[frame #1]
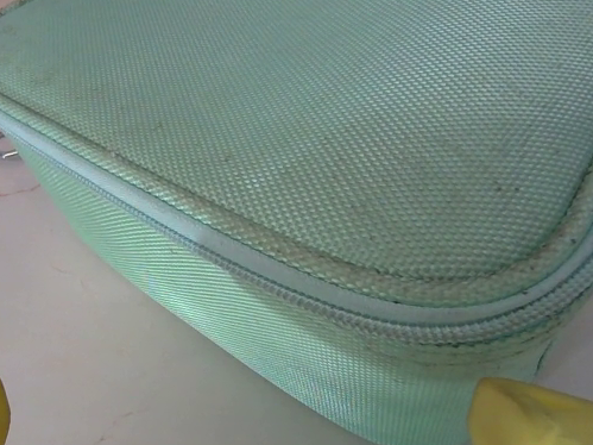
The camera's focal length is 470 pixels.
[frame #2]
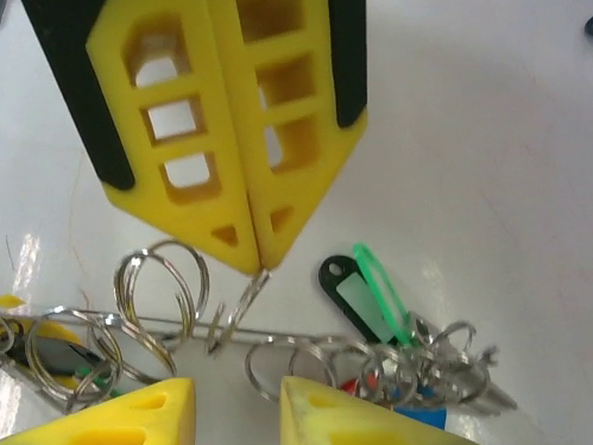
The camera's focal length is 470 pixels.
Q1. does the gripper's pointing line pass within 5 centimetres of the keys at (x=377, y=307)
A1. no

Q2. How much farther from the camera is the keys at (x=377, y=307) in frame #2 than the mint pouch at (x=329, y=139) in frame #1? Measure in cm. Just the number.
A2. 8.2

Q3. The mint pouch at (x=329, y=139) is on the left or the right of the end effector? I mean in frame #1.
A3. right

